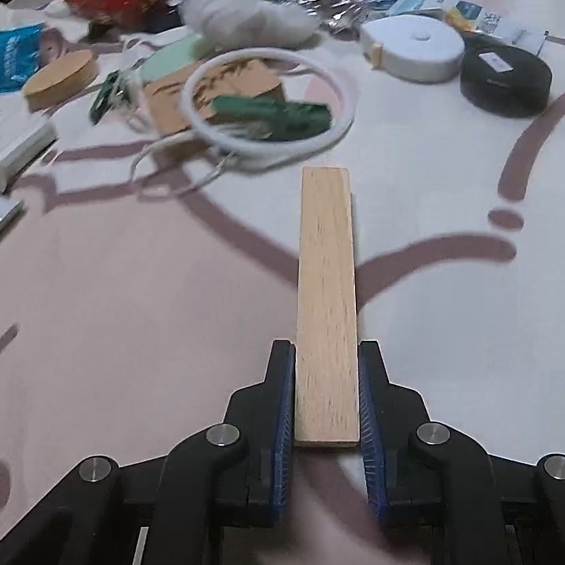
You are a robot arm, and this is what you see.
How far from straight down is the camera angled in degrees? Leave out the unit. 35
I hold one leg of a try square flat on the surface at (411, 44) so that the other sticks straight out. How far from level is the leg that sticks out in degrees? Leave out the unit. 79
